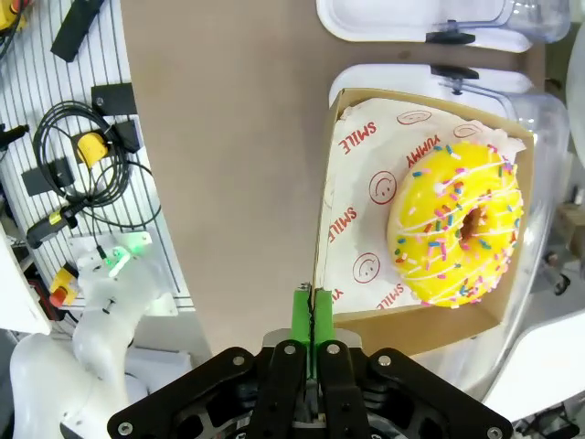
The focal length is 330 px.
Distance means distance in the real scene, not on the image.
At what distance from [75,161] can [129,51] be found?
0.930ft

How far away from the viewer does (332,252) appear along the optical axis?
0.168 meters

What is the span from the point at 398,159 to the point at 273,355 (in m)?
0.112

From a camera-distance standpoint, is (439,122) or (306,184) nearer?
(439,122)

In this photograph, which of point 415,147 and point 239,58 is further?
point 239,58

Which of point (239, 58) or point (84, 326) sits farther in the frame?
point (84, 326)

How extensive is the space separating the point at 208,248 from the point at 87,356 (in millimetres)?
267

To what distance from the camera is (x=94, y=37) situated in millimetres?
426

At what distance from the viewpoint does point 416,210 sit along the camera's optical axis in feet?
0.464

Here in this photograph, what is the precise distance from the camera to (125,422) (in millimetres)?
73

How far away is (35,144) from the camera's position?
0.489 metres

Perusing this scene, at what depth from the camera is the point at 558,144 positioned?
1.096 ft

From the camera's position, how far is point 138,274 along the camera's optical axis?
58.8cm

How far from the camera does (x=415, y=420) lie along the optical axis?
0.082 m

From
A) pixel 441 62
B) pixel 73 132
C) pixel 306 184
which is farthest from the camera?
pixel 73 132

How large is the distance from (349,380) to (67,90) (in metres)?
0.624

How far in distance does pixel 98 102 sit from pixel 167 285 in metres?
0.384

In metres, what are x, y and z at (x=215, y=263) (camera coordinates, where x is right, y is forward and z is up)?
(-0.102, 0.483, -0.051)

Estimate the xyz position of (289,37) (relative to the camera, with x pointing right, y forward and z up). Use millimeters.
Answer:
(6, 332, 215)

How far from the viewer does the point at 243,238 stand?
18.12 inches

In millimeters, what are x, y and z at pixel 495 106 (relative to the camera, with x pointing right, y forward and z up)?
(267, 341, 154)

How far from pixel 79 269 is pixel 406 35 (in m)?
0.701

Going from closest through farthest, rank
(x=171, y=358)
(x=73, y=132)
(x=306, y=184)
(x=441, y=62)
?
(x=441, y=62) → (x=306, y=184) → (x=73, y=132) → (x=171, y=358)
